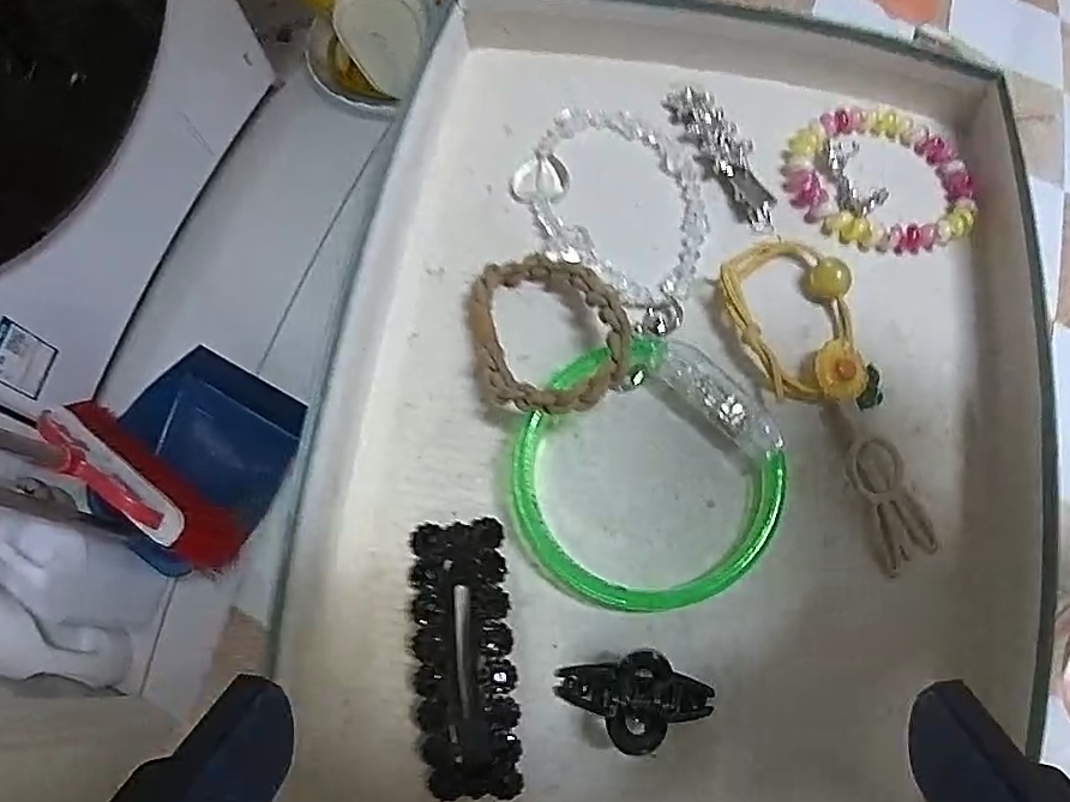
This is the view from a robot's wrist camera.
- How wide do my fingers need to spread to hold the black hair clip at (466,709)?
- 3 centimeters
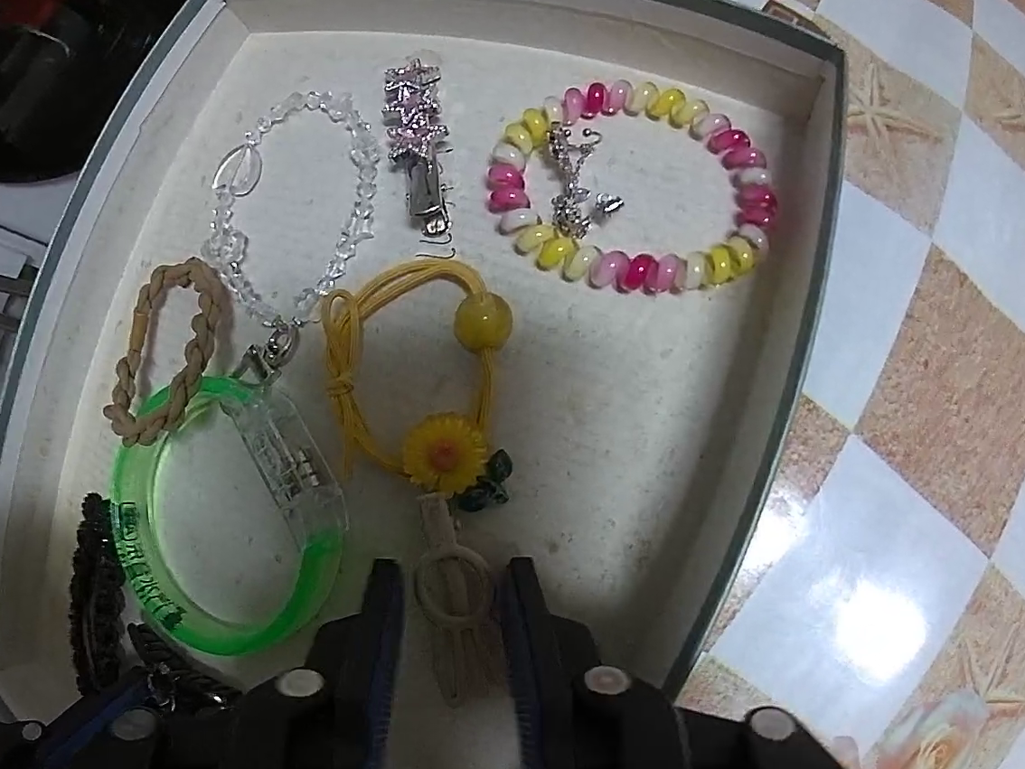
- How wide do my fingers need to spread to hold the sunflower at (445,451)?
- 2 centimeters
